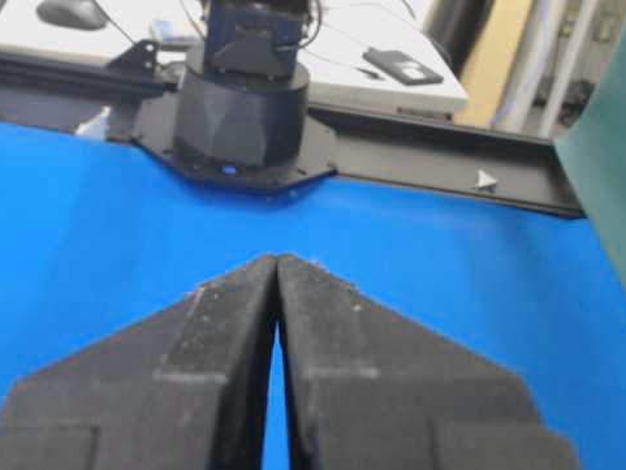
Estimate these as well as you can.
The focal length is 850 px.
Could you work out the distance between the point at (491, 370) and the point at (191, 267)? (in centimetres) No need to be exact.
57
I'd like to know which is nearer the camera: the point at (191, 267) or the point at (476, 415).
point at (476, 415)
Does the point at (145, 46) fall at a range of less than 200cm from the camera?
Yes.
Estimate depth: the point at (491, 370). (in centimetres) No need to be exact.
10
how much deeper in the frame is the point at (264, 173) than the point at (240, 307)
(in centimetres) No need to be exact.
66
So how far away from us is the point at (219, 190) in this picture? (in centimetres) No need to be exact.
77
